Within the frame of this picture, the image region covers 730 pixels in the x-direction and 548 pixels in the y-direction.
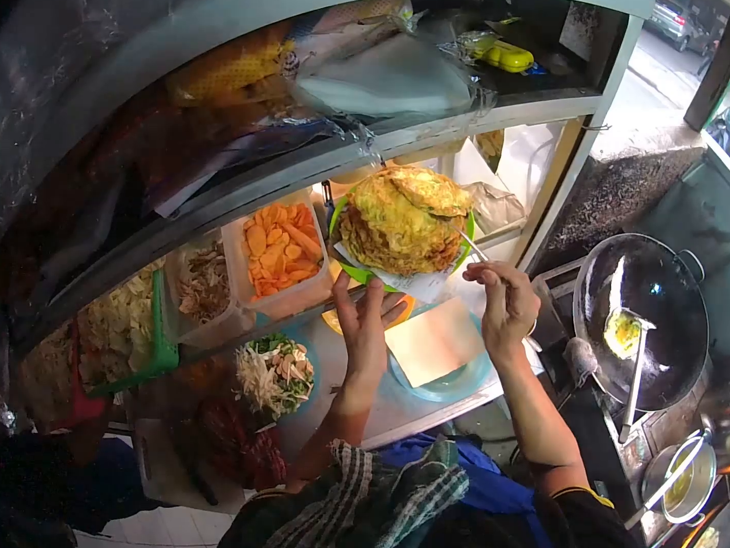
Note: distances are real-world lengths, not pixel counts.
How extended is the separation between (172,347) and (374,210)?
1.262 ft

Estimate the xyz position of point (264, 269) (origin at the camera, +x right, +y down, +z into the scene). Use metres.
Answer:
(-0.156, -0.006, 0.469)

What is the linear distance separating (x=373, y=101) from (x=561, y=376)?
0.83m

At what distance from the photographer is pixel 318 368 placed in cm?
68.0

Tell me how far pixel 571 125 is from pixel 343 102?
0.801 ft

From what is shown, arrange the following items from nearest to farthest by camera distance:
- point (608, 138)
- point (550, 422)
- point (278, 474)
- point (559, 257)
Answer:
point (550, 422) → point (608, 138) → point (278, 474) → point (559, 257)

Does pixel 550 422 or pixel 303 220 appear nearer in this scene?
pixel 550 422

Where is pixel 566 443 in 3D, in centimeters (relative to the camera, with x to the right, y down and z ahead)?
(25.5, 22.6, 30.6)

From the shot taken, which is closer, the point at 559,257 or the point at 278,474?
the point at 278,474

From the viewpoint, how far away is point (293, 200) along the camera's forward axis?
53.0cm

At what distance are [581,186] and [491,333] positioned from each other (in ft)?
1.26

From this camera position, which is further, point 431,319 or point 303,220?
point 431,319

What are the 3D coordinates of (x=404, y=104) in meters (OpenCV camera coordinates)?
(0.024, -0.119, 0.198)

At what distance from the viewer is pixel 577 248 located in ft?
2.40

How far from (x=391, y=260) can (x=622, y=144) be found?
0.55 metres

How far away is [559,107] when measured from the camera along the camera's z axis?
203 millimetres

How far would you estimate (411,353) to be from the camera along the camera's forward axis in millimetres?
647

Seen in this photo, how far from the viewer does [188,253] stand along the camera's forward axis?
0.54 meters

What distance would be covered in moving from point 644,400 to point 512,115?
2.465 ft

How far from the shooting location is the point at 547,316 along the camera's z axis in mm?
699

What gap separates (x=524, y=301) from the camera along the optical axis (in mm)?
295

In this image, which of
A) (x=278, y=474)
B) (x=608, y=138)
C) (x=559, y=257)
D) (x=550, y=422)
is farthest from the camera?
(x=559, y=257)

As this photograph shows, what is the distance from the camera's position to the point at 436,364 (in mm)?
647
